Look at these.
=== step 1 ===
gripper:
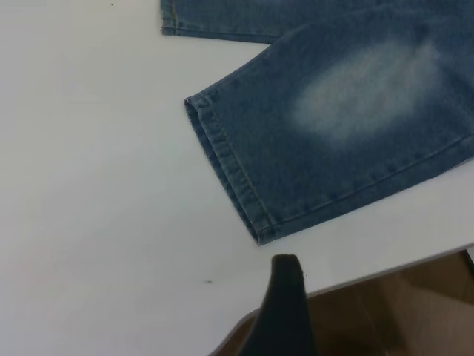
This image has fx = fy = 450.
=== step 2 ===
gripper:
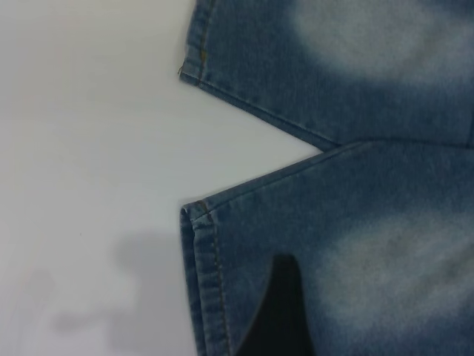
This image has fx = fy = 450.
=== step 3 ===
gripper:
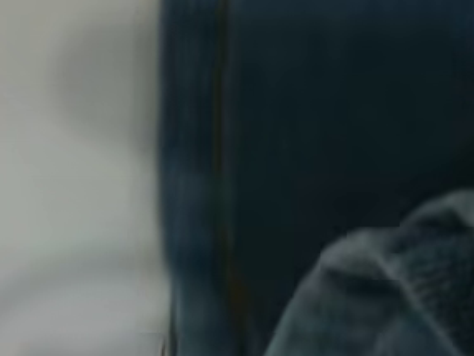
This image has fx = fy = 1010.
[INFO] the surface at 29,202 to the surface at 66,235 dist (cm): 1.0
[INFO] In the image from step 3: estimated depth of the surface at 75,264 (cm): 19.2
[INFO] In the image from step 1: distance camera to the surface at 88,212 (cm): 43.5
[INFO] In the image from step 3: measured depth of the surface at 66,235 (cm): 19.3
